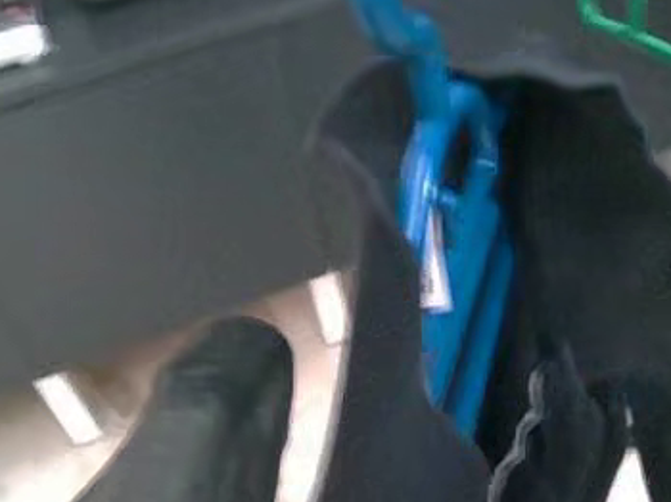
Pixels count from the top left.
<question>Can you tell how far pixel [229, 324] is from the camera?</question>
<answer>~102 mm</answer>
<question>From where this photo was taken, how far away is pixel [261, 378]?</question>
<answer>~87 mm</answer>
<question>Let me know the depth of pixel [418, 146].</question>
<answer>~123 mm</answer>
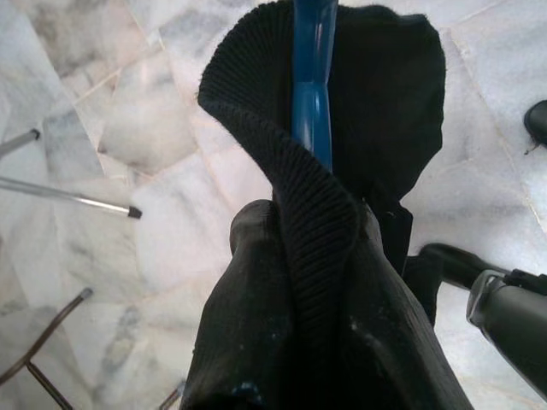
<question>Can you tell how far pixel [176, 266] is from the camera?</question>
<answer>~821 mm</answer>
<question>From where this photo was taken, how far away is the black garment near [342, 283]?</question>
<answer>~58 mm</answer>
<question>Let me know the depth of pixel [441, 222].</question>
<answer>~603 mm</answer>
